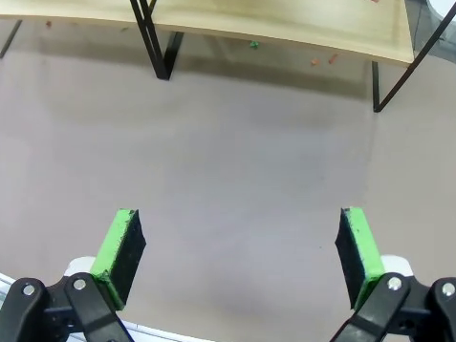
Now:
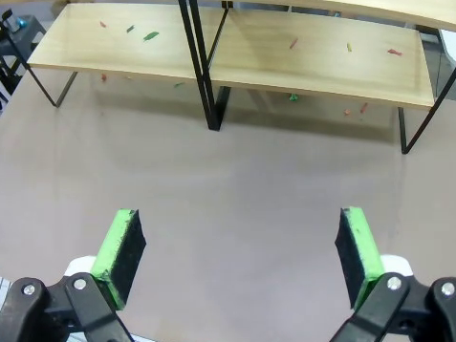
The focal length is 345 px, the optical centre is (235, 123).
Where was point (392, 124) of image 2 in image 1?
[364, 78]
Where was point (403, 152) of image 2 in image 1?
[376, 110]
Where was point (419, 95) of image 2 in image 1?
[397, 48]
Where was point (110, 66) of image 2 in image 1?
[49, 11]
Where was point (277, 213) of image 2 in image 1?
[230, 175]
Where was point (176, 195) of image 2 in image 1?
[119, 153]
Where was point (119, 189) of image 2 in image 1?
[61, 147]
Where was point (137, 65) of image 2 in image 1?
[74, 9]
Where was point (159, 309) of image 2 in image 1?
hidden
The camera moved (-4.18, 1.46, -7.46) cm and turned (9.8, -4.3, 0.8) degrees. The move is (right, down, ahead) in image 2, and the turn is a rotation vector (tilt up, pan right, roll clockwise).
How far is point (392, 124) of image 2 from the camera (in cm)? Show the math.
Match in image 1: (364, 78)
Lens distortion: too large to triangulate
Depth by eye ≈ 69.1 cm
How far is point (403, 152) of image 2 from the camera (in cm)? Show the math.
Match in image 1: (376, 110)
Lens distortion: too large to triangulate
Depth by eye ≈ 65.0 cm
